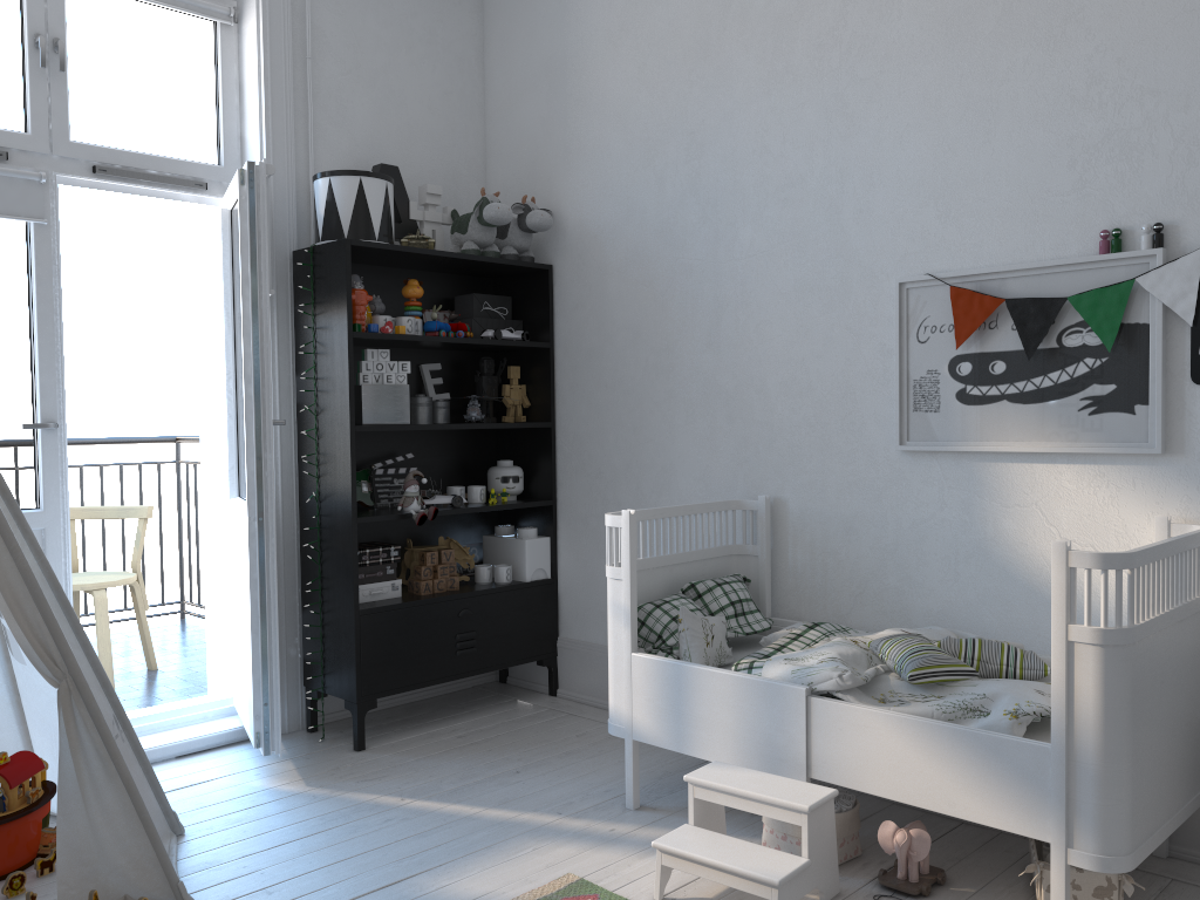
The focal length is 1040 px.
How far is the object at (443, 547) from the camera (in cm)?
390.2
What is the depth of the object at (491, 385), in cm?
404.4
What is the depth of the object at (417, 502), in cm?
356.5
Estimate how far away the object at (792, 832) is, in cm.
258.5
